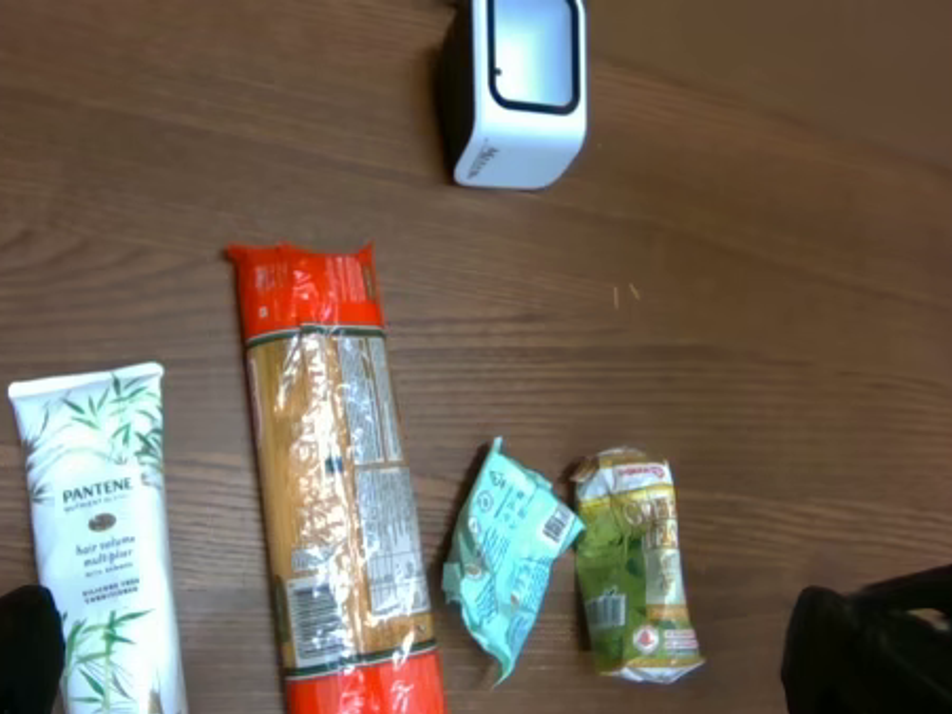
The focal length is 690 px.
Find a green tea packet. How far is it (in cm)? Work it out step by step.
Position in the image: (646, 647)
Opposite edges: (612, 450), (650, 681)
Span in the image = √((650 - 612)² + (681 - 450)²) = 234 px
Actual span ≈ 13.7 cm
Depth = focal length · actual span / span in the image = 690 · 13.7 / 234 = 40.4 cm
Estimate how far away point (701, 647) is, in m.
0.47
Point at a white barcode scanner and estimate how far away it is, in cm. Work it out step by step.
Position in the image: (516, 49)
Opposite edges: (438, 95), (585, 95)
Span in the image = 585 - 438 = 147 px
Actual span ≈ 10.4 cm
Depth = focal length · actual span / span in the image = 690 · 10.4 / 147 = 48.8 cm
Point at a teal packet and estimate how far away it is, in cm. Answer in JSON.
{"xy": [520, 527], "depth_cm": 41.6}
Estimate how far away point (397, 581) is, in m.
0.38
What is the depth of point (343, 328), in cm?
39.9
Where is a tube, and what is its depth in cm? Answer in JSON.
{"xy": [87, 415], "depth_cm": 35.4}
